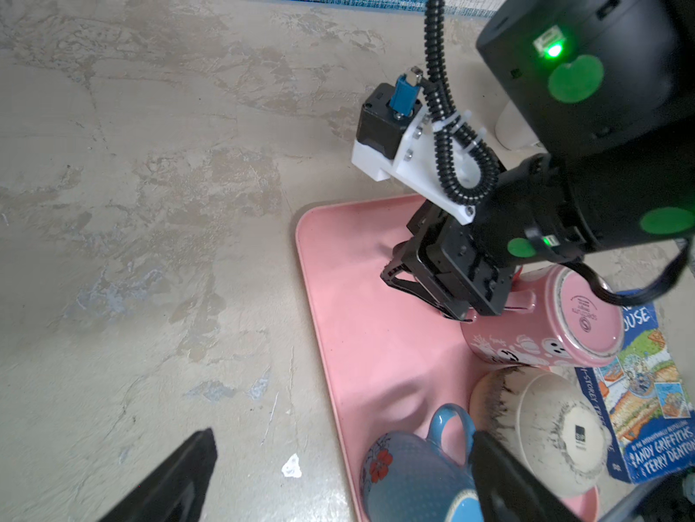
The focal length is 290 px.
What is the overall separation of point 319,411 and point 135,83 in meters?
0.379

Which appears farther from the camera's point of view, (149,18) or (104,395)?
(149,18)

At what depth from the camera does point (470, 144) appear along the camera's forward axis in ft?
0.545

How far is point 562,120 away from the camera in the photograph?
116mm

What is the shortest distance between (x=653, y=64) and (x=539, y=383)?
253 mm

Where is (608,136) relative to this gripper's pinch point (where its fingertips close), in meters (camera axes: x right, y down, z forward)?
(0.102, -0.092, 0.016)

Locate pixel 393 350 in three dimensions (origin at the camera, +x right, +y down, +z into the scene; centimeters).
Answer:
(4.9, 8.9, 31.7)

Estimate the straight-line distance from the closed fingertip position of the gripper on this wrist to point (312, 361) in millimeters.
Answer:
203

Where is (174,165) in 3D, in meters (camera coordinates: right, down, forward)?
(-0.182, -0.093, 0.301)

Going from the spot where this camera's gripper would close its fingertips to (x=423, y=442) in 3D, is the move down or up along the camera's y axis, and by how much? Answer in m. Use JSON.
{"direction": "down", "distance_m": 0.102}

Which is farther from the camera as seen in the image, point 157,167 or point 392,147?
point 157,167

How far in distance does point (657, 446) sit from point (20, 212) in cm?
71.0

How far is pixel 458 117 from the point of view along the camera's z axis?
0.512ft

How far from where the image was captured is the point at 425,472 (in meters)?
0.219

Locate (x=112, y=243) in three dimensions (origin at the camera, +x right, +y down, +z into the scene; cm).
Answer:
(-21.7, -1.5, 26.5)

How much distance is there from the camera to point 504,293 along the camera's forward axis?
0.200 m

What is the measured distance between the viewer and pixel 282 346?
287 millimetres

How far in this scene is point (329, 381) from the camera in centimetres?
27.6

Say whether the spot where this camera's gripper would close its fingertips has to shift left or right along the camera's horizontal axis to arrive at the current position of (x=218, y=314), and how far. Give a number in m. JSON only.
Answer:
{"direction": "left", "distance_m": 0.120}

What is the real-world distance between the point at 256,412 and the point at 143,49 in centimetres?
39.1

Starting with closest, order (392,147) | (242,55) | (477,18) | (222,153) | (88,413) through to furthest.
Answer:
(392,147) < (88,413) < (222,153) < (242,55) < (477,18)

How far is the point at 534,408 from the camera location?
0.849ft

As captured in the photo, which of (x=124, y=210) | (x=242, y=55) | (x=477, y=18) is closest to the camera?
(x=124, y=210)

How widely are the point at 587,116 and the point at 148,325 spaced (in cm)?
32.2

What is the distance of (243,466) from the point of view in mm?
252

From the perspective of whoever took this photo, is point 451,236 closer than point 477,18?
Yes

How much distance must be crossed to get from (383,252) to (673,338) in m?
0.493
